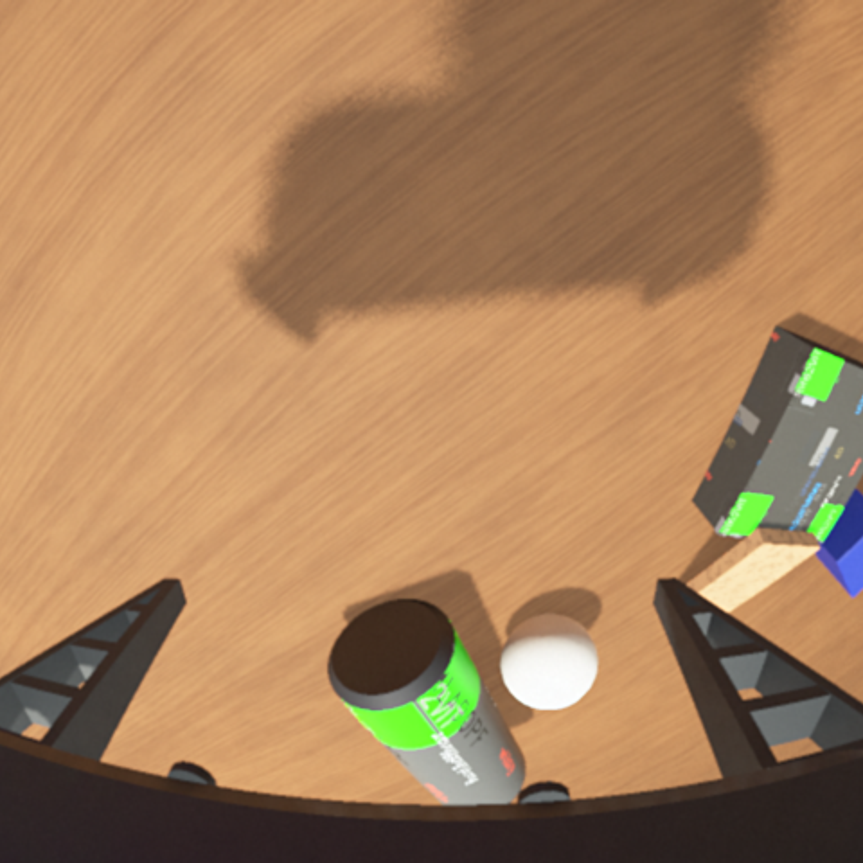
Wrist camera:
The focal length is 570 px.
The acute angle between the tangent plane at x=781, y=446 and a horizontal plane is 0 degrees.
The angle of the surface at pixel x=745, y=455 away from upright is 0 degrees.
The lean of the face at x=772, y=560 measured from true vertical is 69 degrees.
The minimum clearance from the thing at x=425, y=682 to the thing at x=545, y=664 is 0.009 m.
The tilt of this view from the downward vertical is 31 degrees.
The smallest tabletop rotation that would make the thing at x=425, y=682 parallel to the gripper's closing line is 73 degrees.
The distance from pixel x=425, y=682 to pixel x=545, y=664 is 0.055 m.
